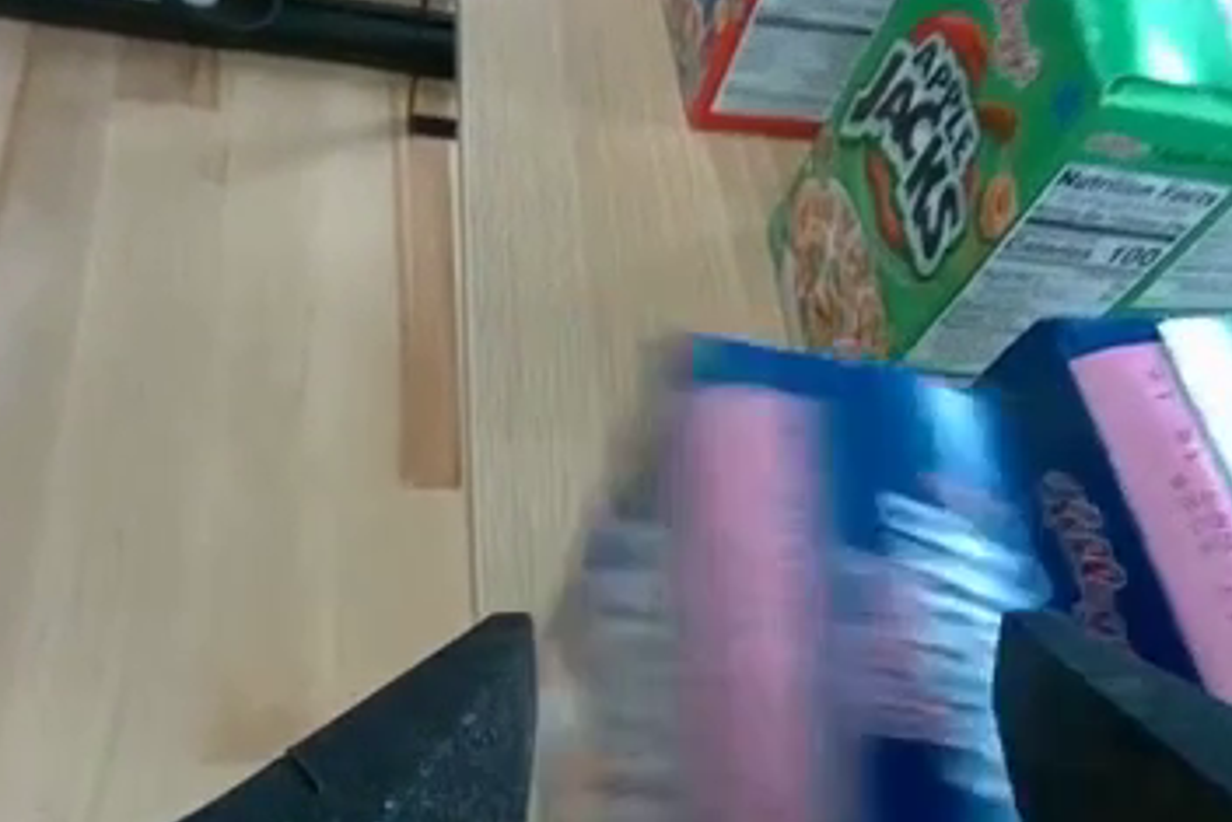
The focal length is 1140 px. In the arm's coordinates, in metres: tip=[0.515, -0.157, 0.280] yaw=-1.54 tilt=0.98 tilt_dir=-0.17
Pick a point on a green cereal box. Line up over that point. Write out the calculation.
Green cereal box: at (1055, 124)
Where the gripper would land: (768, 695)
Error right in the image ≈ 0.057 m
Error up in the image ≈ 0.111 m
Image right, in the arm's axes = (cos(yaw), sin(yaw)) = (cos(-1.54), sin(-1.54)) = (0.031, -1.000)
Image up, in the arm's axes = (-sin(yaw), cos(yaw)) = (1.000, 0.031)
Move = error right * image right + error up * image up = 0.057 * (0.031, -1.000) + 0.111 * (1.000, 0.031) = (0.113, -0.054) m
Goal = tip + move = (0.515, -0.157) + (0.113, -0.054) = (0.628, -0.211) m
Length of the move = sqrt(0.113^2 + (-0.054)^2) = 0.125 m
Lined up to begin with (within 0.02 m)? 0.125 >= 0.02, so no
